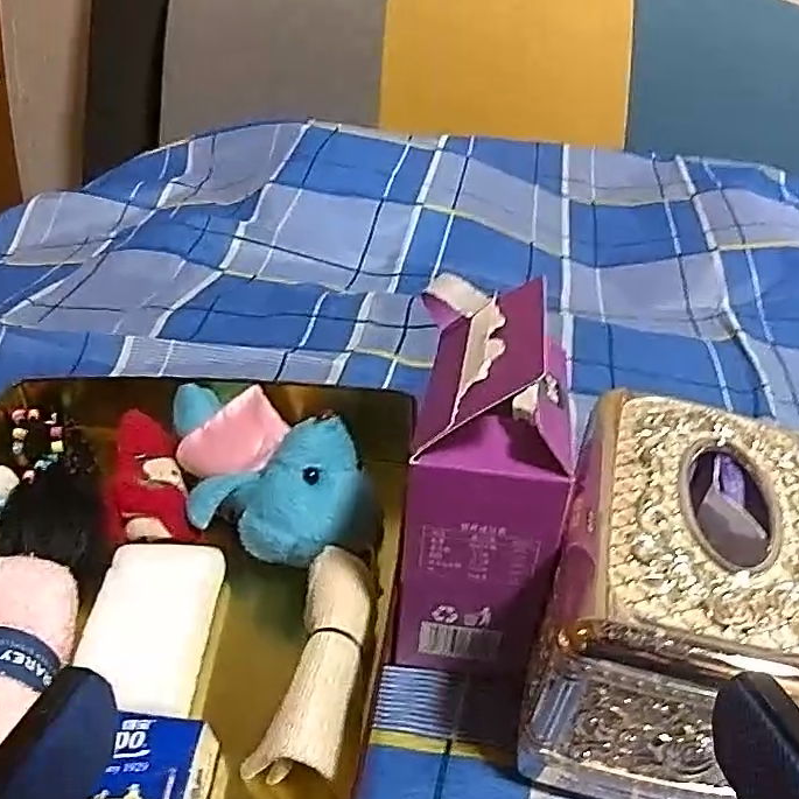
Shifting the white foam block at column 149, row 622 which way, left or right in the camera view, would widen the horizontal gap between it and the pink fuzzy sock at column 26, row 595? right
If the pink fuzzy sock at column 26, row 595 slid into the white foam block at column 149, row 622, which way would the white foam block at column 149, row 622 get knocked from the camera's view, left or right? right
